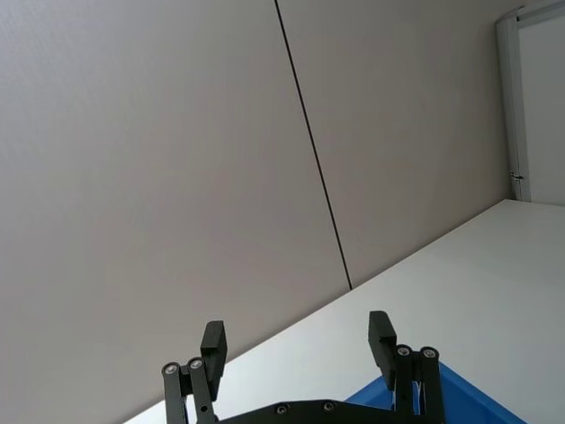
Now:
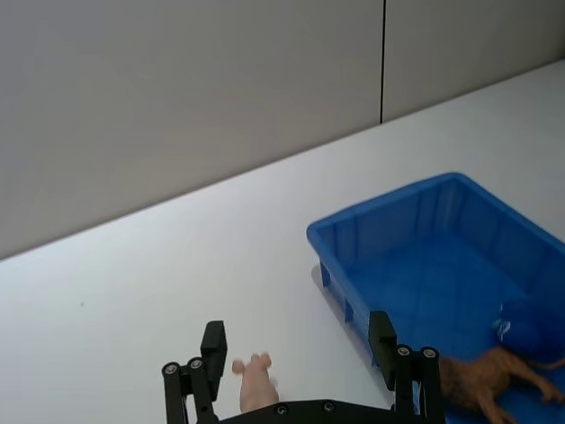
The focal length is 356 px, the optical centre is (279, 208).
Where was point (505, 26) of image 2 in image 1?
[441, 182]
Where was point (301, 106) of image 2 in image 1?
[265, 289]
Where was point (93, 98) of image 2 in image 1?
[45, 325]
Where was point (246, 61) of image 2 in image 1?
[202, 260]
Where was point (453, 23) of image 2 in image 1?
[394, 189]
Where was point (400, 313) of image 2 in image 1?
out of view
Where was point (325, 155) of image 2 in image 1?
[297, 335]
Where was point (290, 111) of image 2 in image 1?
[254, 296]
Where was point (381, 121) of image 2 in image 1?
[351, 287]
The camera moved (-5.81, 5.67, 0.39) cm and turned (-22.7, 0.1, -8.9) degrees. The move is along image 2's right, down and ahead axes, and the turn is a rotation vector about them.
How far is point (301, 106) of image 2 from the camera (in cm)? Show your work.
Match in image 1: (265, 289)
Lens distortion: small
Without the rotation = (265, 289) rotated by (22.7, -0.1, 8.9) degrees = (263, 143)
Shift in x = 263 - 301 = -38 px
Pixels from centre = 263 - 279 = -16 px
Depth = (focal length * move right - pixels from centre * move ahead) / shift = (356 * (-5.81) - (-16) * 0.39) / (-38) = (-2068.36 - (-6.24)) / (-38) = -2062.12 / (-38) = 54.3 cm
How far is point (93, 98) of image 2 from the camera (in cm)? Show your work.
Match in image 1: (45, 325)
Lens distortion: small
Without the rotation = (45, 325) rotated by (22.7, -0.1, 8.9) degrees = (47, 144)
Shift in x = 47 - 93 = -46 px
Pixels from centre = 47 - 279 = -232 px
Depth = (focal length * move right - pixels from centre * move ahead) / shift = (356 * (-5.81) - (-232) * 0.39) / (-46) = (-2068.36 - (-90.48)) / (-46) = -1977.88 / (-46) = 43.0 cm
